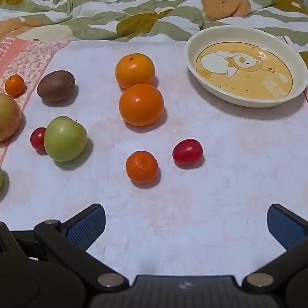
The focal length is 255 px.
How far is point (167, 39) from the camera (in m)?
0.691
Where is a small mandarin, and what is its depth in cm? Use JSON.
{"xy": [142, 166], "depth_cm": 27.0}
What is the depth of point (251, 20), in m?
0.861
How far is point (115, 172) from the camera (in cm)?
29.3
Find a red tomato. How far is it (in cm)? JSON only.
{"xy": [188, 153], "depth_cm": 28.8}
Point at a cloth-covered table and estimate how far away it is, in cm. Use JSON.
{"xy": [249, 154], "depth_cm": 31.4}
